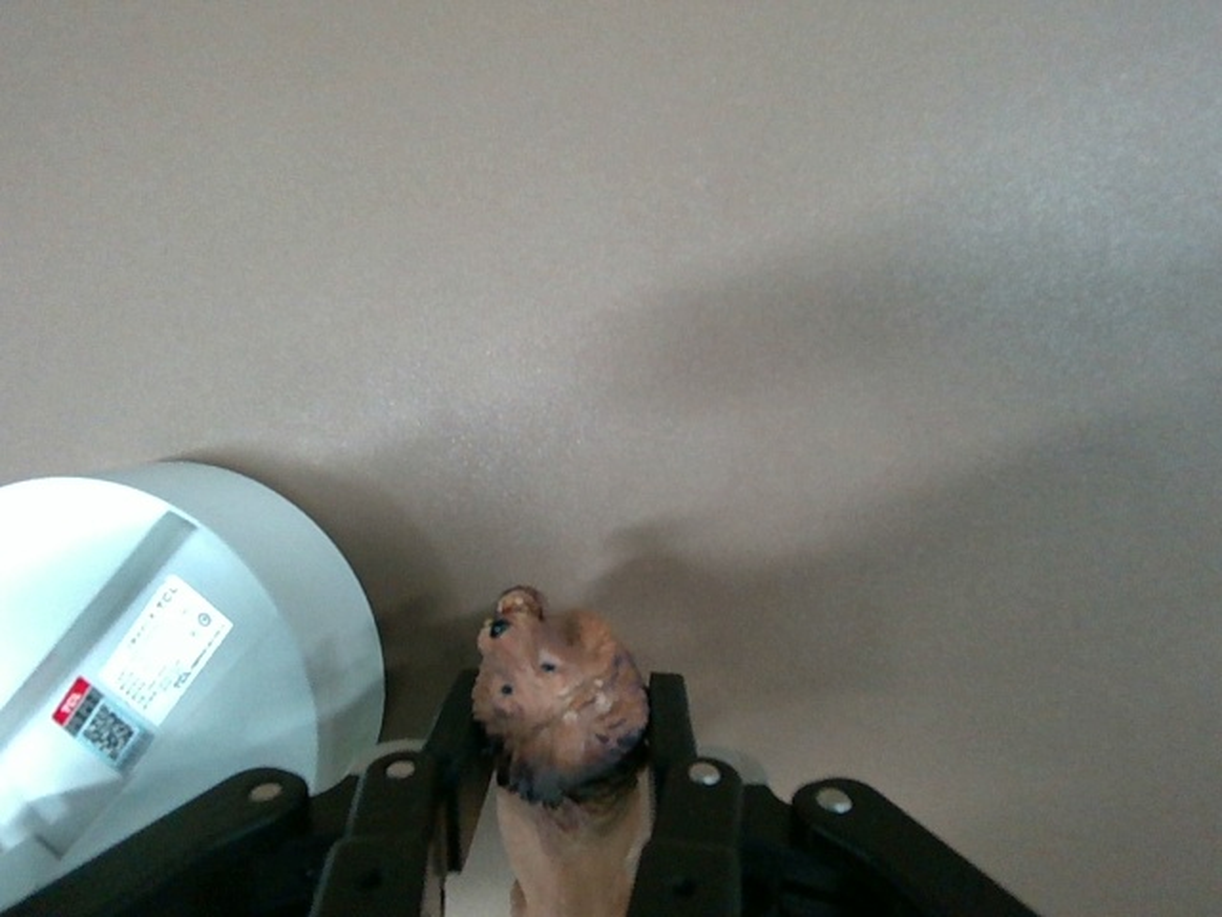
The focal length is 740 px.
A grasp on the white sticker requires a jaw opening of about 20 mm.
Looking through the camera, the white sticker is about 182 mm away.
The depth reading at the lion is 126 mm.
